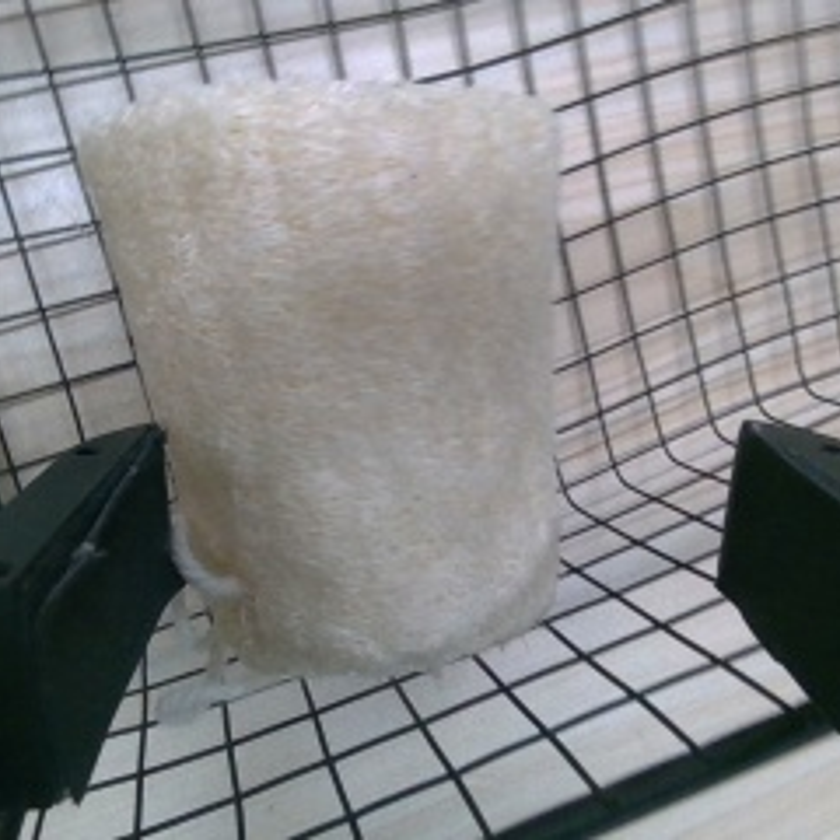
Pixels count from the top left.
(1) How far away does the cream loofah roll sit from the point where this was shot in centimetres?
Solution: Approximately 7.3 cm.
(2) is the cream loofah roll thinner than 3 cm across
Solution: No.
